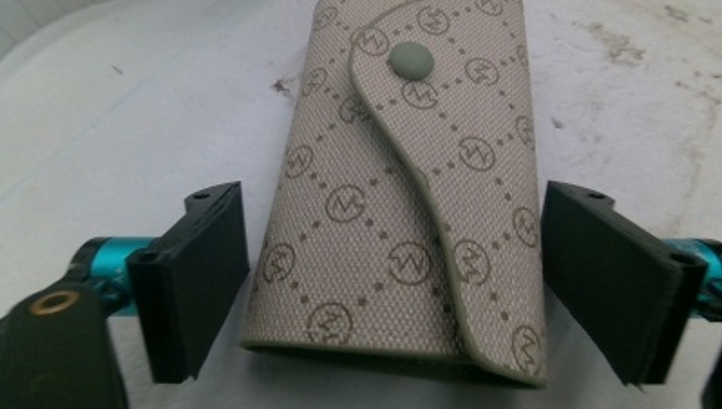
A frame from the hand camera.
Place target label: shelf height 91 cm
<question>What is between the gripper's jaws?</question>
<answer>A patterned pouch with a flap is between the gripper's two black jaws.</answer>
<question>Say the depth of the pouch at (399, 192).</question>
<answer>About 8.1 centimetres</answer>
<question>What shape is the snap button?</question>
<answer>Round</answer>
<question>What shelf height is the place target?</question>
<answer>91 cm</answer>
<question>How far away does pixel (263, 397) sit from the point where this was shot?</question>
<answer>About 8.9 centimetres</answer>
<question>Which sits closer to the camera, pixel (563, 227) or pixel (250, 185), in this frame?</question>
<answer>Pixel (563, 227)</answer>
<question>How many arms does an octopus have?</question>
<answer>Eight</answer>
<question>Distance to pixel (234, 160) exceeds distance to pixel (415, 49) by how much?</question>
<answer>About 2.6 centimetres</answer>
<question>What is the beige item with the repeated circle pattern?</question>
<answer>It looks like a small pouch or case with a snap flap.</answer>
